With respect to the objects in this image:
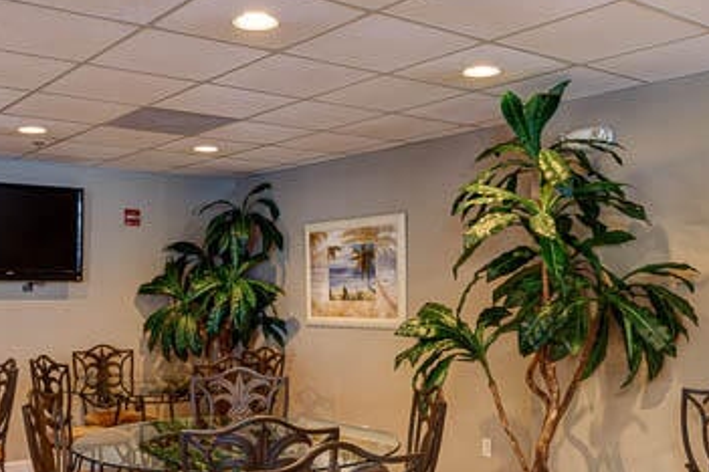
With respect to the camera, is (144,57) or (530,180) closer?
(144,57)

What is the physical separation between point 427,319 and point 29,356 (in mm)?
3562

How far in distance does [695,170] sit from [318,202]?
305 centimetres

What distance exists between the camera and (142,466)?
10.0ft

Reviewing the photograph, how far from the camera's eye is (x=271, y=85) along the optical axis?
13.6 feet

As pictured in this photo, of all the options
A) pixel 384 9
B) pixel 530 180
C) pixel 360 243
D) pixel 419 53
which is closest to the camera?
pixel 384 9

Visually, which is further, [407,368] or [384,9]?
[407,368]

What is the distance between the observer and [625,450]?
4359 mm

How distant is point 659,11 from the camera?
3.24 m

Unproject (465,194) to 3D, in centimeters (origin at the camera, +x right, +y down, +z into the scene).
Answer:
(55, -20, 430)

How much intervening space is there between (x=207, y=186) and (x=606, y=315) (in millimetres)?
4177

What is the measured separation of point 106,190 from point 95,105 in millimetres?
2384

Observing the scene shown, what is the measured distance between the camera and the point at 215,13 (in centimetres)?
305

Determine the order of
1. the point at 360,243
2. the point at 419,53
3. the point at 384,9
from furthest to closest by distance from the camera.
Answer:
the point at 360,243
the point at 419,53
the point at 384,9

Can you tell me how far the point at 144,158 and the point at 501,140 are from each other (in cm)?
267

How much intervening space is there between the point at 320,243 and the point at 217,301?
92 cm

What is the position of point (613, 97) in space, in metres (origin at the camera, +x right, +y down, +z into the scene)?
(1.32, -0.70, 4.48)

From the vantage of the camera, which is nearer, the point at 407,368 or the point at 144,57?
the point at 144,57

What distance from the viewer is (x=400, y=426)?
5.79m

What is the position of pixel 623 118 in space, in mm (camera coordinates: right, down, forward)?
(1358, -591, 4442)

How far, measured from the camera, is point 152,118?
189 inches

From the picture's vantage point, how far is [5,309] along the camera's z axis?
20.1ft

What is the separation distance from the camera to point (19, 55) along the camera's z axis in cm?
350
